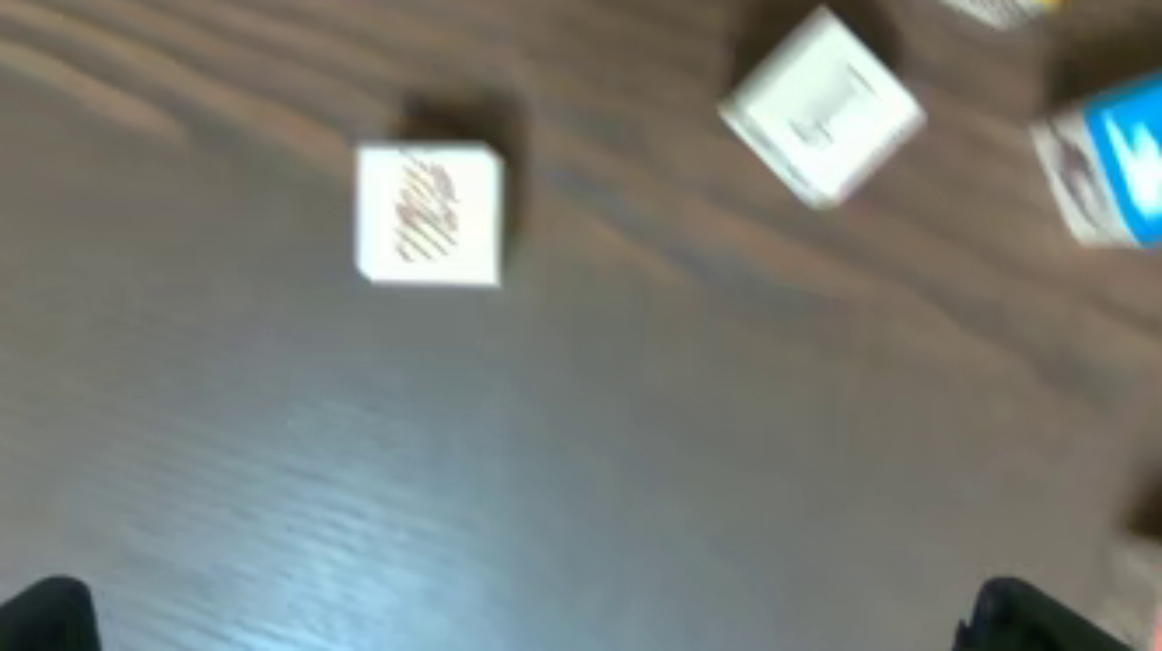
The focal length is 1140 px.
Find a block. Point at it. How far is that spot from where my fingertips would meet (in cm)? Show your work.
Where the fingertips would meet: at (508, 645), depth ≈ 9.5 cm
Block: at (827, 113), depth ≈ 25.2 cm
Forward = object depth − fingertip depth = 25.2 − 9.5 = 15.7 cm
Right of the fingertips ≈ 6.9 cm
Down from the fingertips ≈ -6.2 cm
Straight-line distance = √(forward² + right² + down²) = √(15.7² + 6.9² + (-6.2)²) = 18.2 cm
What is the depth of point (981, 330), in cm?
28.1
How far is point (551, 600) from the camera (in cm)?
28.6
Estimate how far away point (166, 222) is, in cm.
28.9
